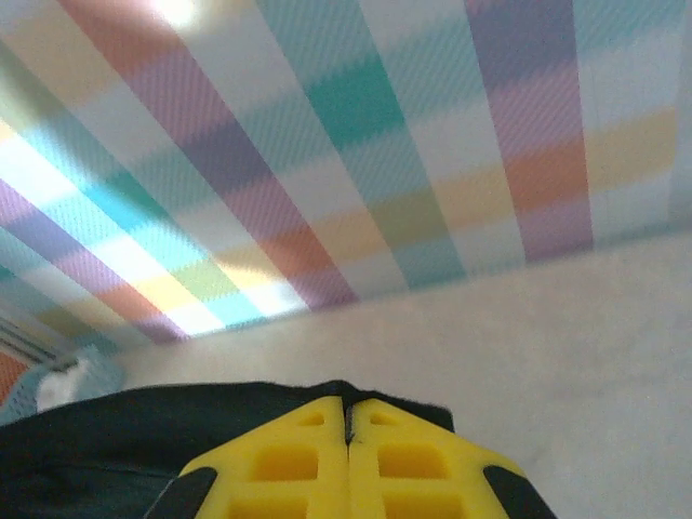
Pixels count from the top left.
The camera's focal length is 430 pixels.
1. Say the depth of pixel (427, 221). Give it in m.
Roughly 0.567 metres.
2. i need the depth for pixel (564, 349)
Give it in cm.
Close to 49.0 centimetres.
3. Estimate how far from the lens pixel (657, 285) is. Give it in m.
It's 0.492 metres away.
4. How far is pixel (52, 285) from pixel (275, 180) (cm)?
Straight line: 48.5 centimetres.
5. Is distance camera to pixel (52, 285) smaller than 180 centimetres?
yes
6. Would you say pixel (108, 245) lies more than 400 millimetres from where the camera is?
yes
